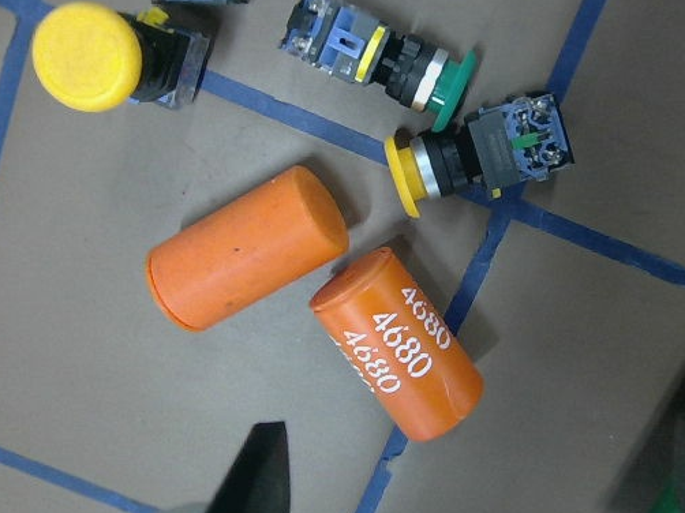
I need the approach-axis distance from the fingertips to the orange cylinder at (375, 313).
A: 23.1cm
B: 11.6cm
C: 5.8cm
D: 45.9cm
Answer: B
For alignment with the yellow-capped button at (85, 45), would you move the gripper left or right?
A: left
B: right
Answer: A
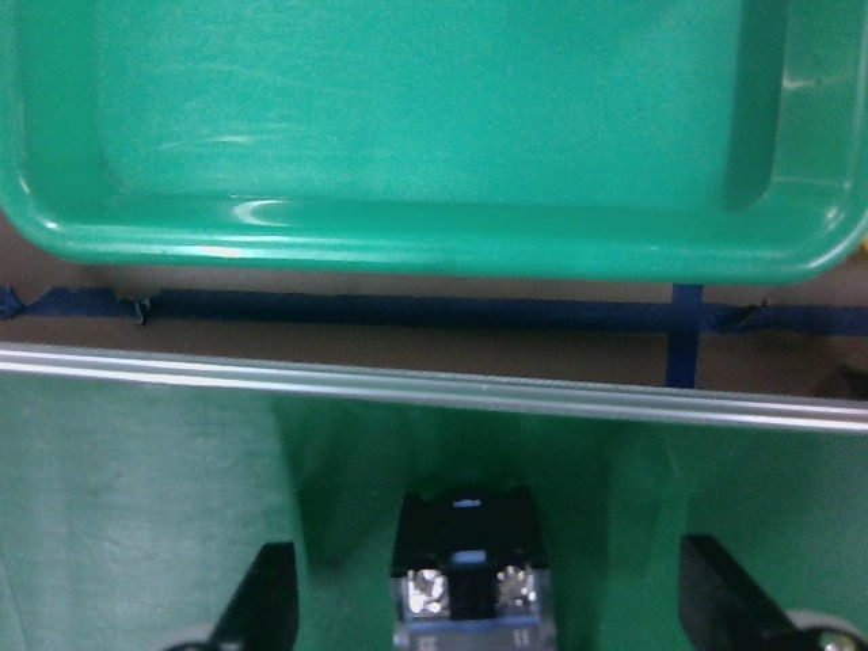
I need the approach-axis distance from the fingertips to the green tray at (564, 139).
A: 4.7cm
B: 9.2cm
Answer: A
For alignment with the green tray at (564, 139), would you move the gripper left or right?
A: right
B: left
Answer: A
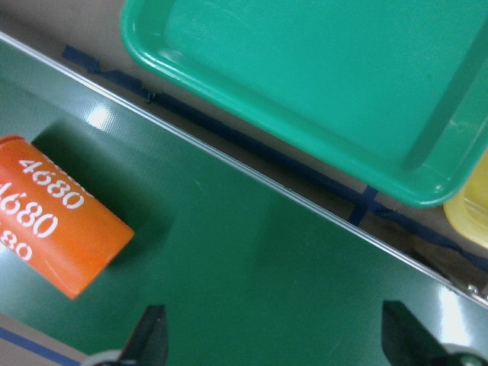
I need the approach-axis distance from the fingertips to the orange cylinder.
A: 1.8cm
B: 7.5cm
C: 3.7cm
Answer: A
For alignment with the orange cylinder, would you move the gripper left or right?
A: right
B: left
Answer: B
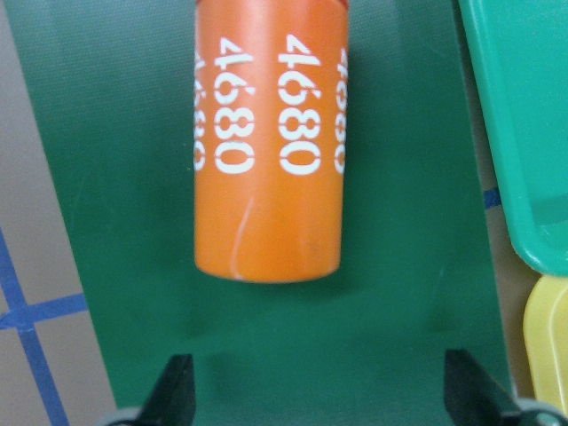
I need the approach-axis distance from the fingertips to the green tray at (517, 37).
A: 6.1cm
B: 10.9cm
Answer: A
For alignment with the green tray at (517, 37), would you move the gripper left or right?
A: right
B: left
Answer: A
